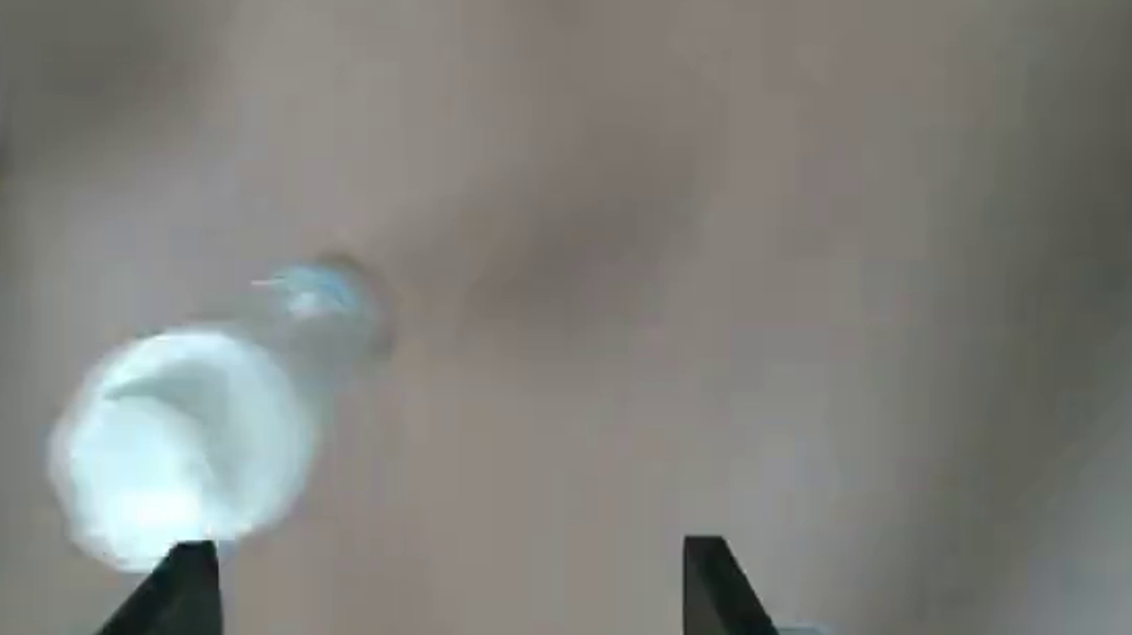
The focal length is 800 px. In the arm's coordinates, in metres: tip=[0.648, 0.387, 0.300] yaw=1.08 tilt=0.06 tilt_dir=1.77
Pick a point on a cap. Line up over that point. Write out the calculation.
Cap: pixel (172, 469)
Going straight down, the gripper lands at: (465, 320)
Gap right in the picture ≈ -0.088 m
Gap up in the picture ≈ -0.014 m
Picture right, in the arm's axes = (cos(yaw), sin(yaw)) = (cos(1.08), sin(1.08)) = (0.471, 0.882)
Picture up, in the arm's axes = (-sin(yaw), cos(yaw)) = (-0.882, 0.471)
Move = gap right · picture right + gap up · picture up = -0.088 · (0.471, 0.882) + (-0.014) · (-0.882, 0.471) = (-0.029, -0.084) m
Goal = tip + move = (0.648, 0.387) + (-0.029, -0.084) = (0.619, 0.303) m
Length of the move = √((-0.029)² + (-0.084)²) = 0.089 m
Lined up before the move (within 0.02 m)? 0.089 ≥ 0.02, so no
